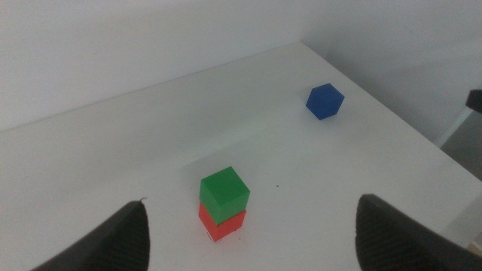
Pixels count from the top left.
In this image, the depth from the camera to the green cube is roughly 45 centimeters.
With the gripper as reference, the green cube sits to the left.
